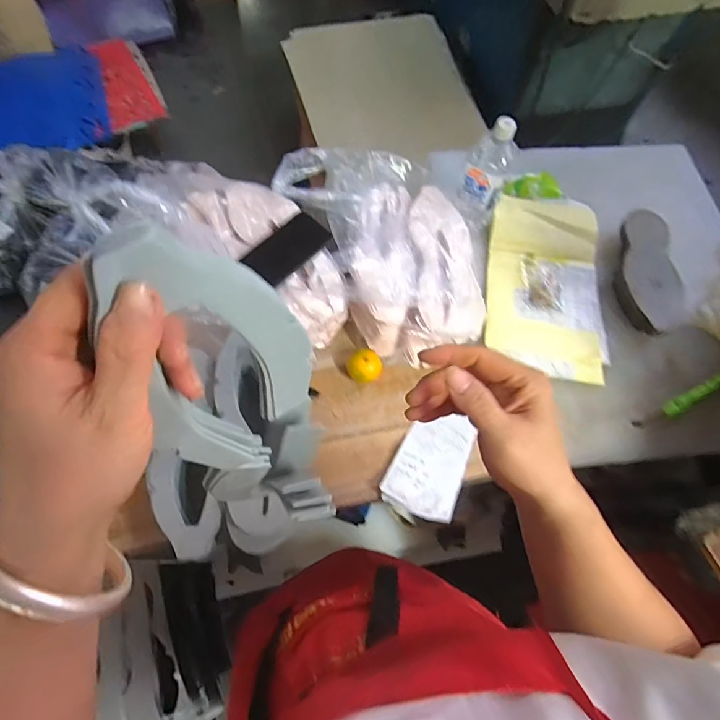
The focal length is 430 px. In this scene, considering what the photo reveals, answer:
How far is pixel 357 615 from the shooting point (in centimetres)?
47.8

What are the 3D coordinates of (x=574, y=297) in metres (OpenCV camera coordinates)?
(0.389, -0.114, 0.784)

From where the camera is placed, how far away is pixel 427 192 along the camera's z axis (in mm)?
750

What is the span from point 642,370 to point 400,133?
1335 mm

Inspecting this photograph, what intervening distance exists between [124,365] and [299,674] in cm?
40.0

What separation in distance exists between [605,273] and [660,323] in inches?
5.11

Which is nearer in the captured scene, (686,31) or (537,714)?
(537,714)

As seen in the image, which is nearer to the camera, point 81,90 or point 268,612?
point 268,612

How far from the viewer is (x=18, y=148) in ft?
4.543

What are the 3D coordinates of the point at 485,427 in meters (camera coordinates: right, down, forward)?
(0.078, 0.042, 0.268)

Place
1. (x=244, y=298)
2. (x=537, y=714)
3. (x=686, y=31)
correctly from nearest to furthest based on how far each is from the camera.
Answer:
(x=244, y=298)
(x=537, y=714)
(x=686, y=31)

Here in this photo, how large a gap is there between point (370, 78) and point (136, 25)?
3.801 feet

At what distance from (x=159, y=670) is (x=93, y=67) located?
2.070 m

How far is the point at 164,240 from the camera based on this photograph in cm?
16.9

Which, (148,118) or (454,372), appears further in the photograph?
(148,118)

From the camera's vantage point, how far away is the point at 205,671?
90.3cm

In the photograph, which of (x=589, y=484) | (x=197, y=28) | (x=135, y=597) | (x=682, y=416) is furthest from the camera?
(x=197, y=28)

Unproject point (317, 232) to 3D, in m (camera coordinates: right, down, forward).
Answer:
(-0.069, -0.204, 0.691)

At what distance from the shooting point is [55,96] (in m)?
1.643

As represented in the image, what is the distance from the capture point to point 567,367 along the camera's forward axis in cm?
71.8

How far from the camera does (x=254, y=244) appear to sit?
0.676 m

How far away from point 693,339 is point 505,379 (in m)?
0.645

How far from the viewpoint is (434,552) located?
100.8cm
